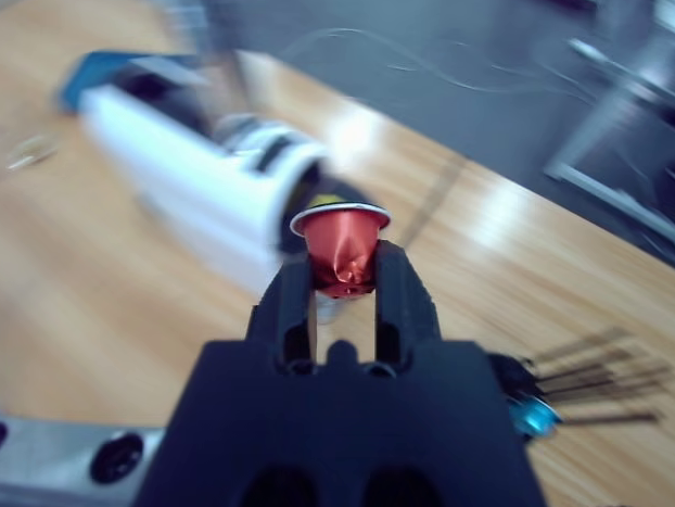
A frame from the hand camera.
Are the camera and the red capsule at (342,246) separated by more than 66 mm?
yes
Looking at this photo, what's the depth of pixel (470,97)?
190.2 cm
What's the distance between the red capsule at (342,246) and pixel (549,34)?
313.1 cm
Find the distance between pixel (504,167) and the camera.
165.4 cm
